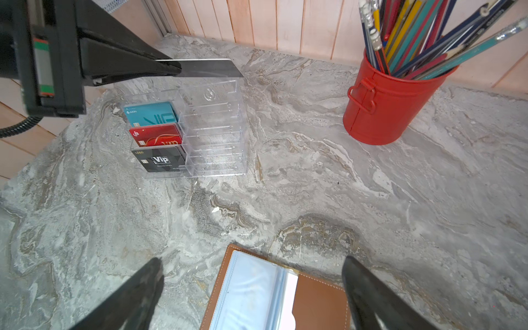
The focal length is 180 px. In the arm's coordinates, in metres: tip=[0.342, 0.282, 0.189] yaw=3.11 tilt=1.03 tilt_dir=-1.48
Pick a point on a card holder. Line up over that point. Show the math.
Card holder: at (317, 300)
Spot straight below the gripper: (275, 277)
Gap right in the image ≈ 0.045 m
Gap up in the image ≈ -0.023 m
Image right, in the arm's axes = (cos(yaw), sin(yaw)) = (cos(3.11), sin(3.11)) = (-1.000, 0.032)
Image up, in the arm's axes = (-sin(yaw), cos(yaw)) = (-0.032, -1.000)
Move = gap right · image right + gap up · image up = 0.045 · (-1.000, 0.032) + (-0.023) · (-0.032, -1.000) = (-0.044, 0.024) m
Goal = tip + move = (0.342, 0.282) + (-0.044, 0.024) = (0.298, 0.306) m
Length of the move = √((-0.044)² + 0.024²) = 0.050 m
Already lined up (within 0.02 m)? 0.050 ≥ 0.02, so no
